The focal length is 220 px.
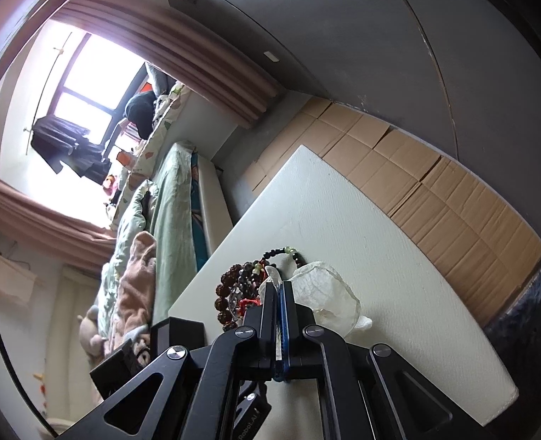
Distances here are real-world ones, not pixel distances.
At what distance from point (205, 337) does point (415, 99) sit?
739 millimetres

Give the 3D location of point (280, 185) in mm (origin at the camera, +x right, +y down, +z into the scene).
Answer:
(13, -47, 294)

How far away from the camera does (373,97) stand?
64.6 cm

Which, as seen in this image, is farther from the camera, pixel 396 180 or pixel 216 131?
pixel 216 131

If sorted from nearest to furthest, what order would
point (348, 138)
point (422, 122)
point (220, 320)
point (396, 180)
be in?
point (220, 320) < point (422, 122) < point (396, 180) < point (348, 138)

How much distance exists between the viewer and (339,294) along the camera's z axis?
12.8 cm

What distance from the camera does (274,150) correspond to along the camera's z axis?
1253 millimetres

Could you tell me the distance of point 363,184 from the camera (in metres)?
0.717

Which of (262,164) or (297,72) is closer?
(297,72)

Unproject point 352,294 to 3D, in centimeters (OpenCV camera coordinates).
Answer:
(5.3, 4.8, 12.8)

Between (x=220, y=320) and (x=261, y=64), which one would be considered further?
(x=261, y=64)

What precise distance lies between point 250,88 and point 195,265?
1.305 meters

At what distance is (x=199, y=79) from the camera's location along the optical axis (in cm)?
118.6

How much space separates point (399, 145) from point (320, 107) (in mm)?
593

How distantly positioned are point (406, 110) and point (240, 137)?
4.500 ft

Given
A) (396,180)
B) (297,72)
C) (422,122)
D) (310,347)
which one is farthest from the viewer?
(297,72)

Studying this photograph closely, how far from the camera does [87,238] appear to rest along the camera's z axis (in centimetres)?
155.1

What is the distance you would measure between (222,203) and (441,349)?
3.715 ft

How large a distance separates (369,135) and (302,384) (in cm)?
87.3

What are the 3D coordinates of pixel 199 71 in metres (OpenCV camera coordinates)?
(-0.475, -1.001, 1.156)

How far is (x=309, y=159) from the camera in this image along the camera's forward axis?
267 mm

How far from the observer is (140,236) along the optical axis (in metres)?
0.709

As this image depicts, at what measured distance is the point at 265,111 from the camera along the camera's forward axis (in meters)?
1.568
